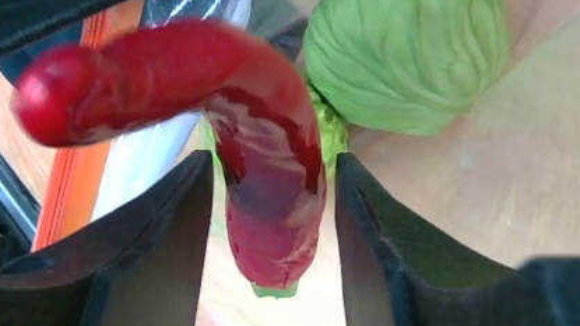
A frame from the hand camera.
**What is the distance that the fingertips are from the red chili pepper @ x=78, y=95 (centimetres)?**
8.3

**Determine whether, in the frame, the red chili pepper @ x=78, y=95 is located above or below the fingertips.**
above

